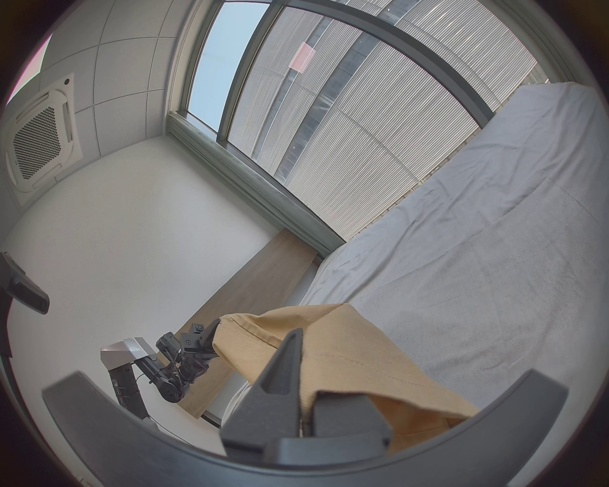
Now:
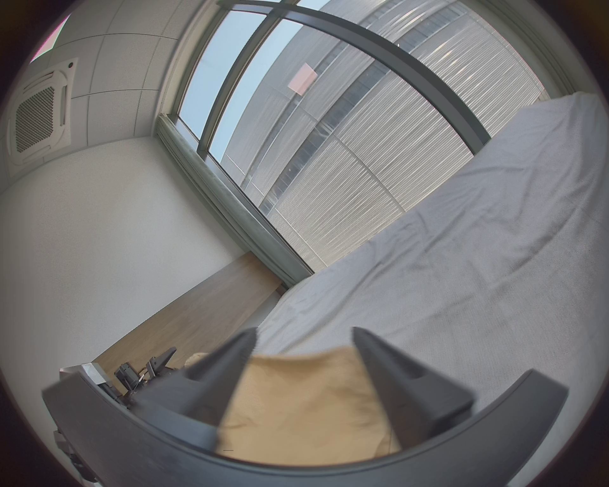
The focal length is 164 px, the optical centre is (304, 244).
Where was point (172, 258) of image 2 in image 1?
[216, 244]
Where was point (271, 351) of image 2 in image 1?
[336, 301]
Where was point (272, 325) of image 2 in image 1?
[322, 287]
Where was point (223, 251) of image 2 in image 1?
[260, 232]
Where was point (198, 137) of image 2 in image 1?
[214, 128]
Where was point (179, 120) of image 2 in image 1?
[189, 114]
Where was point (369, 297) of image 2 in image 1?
[413, 245]
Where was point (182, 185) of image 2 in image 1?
[208, 176]
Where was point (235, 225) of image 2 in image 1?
[269, 206]
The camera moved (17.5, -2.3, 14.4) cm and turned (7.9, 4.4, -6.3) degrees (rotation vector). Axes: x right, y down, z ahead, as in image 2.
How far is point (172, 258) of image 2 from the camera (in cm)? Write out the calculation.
In image 1: (216, 244)
Lens distortion: too large to triangulate
Depth by eye ≈ 98.5 cm
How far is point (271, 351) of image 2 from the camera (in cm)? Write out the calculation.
In image 1: (336, 301)
Lens distortion: too large to triangulate
Depth by eye ≈ 52.4 cm
